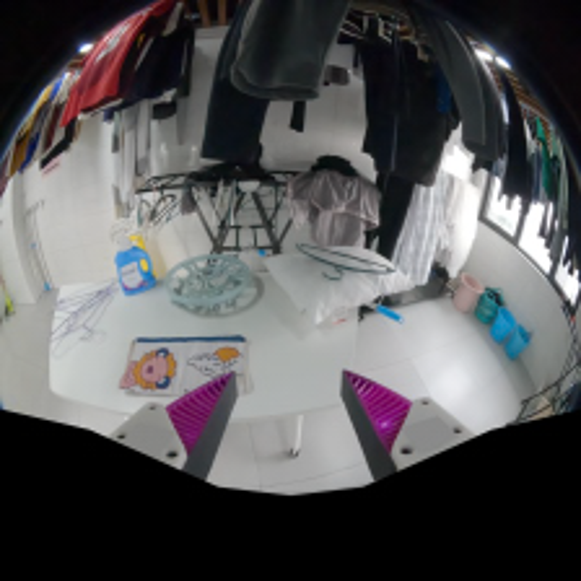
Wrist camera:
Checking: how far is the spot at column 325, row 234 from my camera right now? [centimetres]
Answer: It's roughly 137.1 centimetres from the lens.
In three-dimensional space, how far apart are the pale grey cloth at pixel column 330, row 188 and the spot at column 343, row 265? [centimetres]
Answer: approx 69.7 centimetres
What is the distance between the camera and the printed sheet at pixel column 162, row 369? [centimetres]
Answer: Maybe 50.1 centimetres.
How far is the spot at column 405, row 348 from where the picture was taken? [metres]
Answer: 1.736 metres or so.
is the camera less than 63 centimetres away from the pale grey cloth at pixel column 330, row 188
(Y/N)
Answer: N
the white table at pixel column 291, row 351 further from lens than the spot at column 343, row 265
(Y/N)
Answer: N
